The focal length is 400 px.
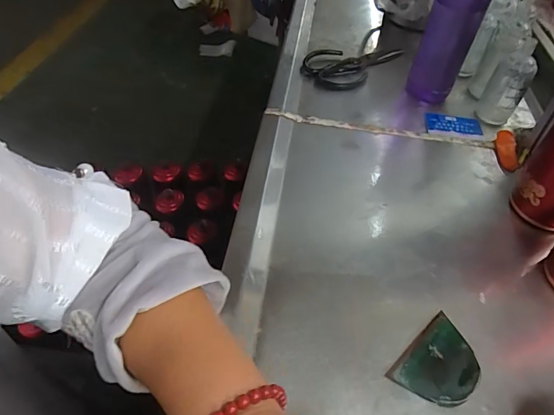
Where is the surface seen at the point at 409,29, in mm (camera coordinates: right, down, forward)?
(274, -367, 801)

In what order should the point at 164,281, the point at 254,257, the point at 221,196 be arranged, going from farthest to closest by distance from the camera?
the point at 221,196
the point at 254,257
the point at 164,281

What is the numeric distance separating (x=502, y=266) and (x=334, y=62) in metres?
0.420

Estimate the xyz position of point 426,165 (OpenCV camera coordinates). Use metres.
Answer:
(0.211, -0.060, 0.549)

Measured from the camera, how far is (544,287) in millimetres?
429

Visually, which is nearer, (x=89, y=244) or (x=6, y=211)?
(x=6, y=211)

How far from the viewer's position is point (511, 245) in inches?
19.26

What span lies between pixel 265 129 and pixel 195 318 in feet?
1.058

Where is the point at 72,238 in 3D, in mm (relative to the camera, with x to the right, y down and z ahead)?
(-133, 20, 271)

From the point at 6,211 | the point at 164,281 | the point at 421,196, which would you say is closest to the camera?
the point at 6,211

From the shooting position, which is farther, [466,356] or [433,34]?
[433,34]

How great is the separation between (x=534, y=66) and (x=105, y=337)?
0.617m

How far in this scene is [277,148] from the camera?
507mm

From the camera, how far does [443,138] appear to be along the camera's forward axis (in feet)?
1.850

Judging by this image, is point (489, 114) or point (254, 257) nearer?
point (254, 257)

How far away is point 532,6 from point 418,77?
0.268m

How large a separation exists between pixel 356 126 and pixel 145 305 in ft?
1.319

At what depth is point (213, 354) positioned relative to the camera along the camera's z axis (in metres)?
0.250

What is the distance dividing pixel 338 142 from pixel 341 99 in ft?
0.353

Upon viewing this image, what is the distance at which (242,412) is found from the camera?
223mm

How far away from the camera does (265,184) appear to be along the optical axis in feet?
1.525

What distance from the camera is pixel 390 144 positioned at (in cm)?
55.1

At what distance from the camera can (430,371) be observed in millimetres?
334
